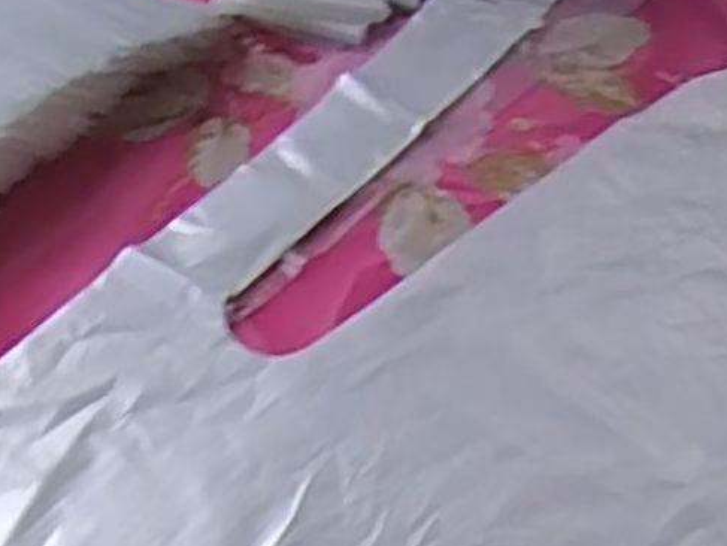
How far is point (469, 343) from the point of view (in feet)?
1.542

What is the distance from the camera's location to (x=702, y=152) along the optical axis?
22.52 inches

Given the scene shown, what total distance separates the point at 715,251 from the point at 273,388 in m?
0.226

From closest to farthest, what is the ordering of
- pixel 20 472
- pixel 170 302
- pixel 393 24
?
pixel 20 472
pixel 170 302
pixel 393 24

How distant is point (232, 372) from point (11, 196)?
149mm

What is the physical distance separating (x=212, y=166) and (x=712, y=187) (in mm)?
249

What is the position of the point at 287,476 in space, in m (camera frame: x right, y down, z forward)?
(-0.030, 0.078, 0.413)

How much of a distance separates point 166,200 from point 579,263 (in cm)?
19.5

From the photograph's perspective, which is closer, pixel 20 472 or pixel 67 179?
pixel 20 472

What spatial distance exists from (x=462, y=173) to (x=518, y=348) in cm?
11.4

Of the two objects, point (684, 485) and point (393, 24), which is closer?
point (684, 485)

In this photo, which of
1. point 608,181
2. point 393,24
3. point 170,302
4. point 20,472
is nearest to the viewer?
point 20,472

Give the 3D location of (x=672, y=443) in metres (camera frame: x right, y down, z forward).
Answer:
(0.121, 0.068, 0.445)

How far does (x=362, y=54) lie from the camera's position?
60.9 centimetres

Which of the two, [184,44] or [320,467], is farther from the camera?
[184,44]

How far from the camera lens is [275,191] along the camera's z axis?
1.683 ft

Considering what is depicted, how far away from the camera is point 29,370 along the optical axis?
1.424 feet

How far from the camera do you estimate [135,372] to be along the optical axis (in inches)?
17.12

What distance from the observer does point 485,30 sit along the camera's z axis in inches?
24.76

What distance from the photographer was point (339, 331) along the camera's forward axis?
1.526 feet

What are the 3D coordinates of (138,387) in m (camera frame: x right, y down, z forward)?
(-0.092, 0.047, 0.431)

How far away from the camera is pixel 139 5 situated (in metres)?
0.561

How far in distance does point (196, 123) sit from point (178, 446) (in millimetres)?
196
